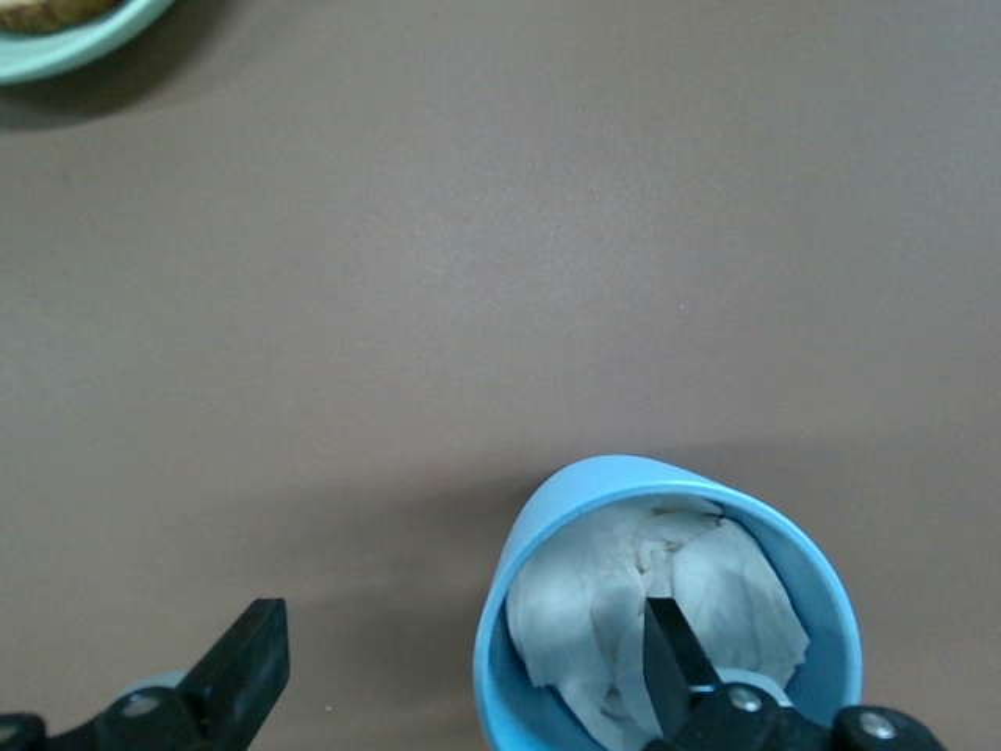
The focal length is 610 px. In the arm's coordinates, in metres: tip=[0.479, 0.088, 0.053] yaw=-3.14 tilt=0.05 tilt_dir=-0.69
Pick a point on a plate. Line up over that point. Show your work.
Plate: at (28, 55)
Going straight down, the gripper lands at: (483, 541)
Error right in the image ≈ -0.148 m
Error up in the image ≈ 0.171 m
Image right, in the arm's axes = (cos(yaw), sin(yaw)) = (cos(-3.14), sin(-3.14)) = (-1.000, -0.002)
Image up, in the arm's axes = (-sin(yaw), cos(yaw)) = (0.002, -1.000)
Move = error right × image right + error up × image up = -0.148 × (-1.000, -0.002) + 0.171 × (0.002, -1.000) = (0.148, -0.171) m
Goal = tip + move = (0.479, 0.088) + (0.148, -0.171) = (0.627, -0.083) m
Distance to move = √(0.148² + (-0.171)²) = 0.226 m
Lined up already (within 0.02 m)? 0.226 ≥ 0.02, so no
